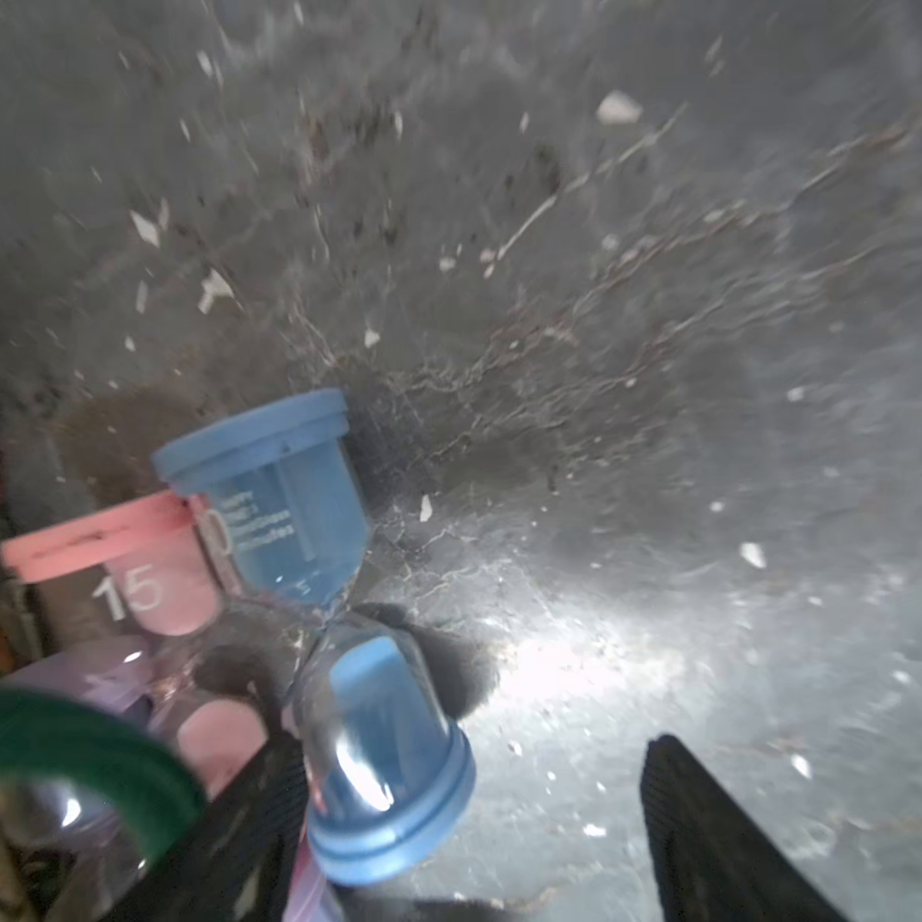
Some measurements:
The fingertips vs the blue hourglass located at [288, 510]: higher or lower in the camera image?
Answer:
The fingertips are lower in the camera image.
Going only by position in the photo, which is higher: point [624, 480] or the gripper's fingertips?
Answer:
In the photo, point [624, 480] appears higher than the gripper's fingertips.
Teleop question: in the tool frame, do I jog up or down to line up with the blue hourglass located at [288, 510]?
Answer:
In the end effector's frame, the vertical direction toward the blue hourglass located at [288, 510] is up.
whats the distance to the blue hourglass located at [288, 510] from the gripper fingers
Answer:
The distance separating the blue hourglass located at [288, 510] from the fingertips is 6.3 cm.
